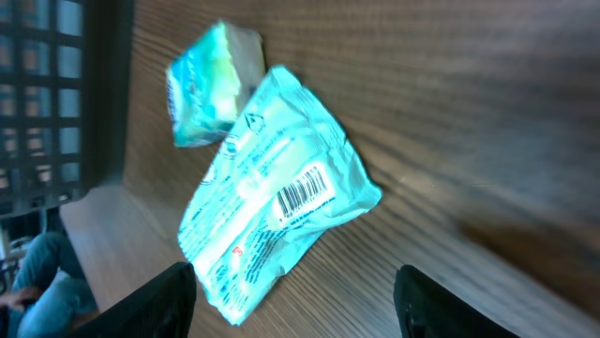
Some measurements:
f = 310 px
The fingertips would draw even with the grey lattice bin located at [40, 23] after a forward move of 195 mm.
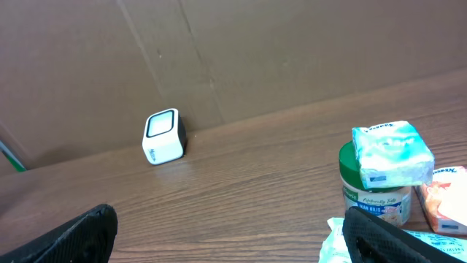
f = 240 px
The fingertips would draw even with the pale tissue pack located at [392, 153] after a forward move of 103 mm.
